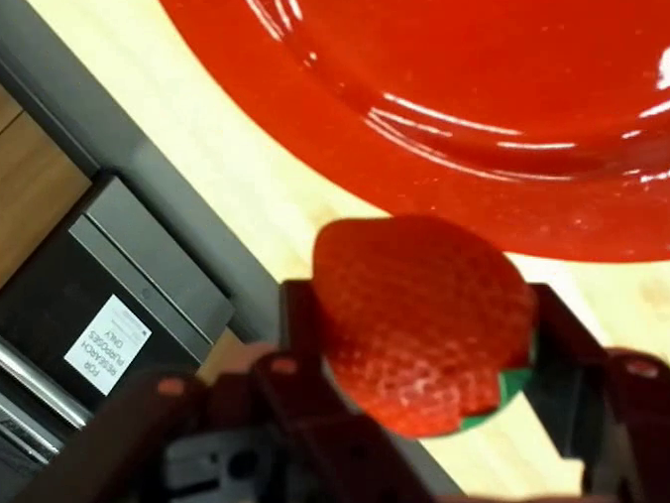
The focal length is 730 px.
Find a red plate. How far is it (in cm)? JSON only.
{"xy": [544, 40], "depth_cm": 24.2}
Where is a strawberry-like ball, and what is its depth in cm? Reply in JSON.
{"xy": [419, 314], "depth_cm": 14.1}
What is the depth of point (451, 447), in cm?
55.1
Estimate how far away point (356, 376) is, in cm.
14.3
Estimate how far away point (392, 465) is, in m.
0.092
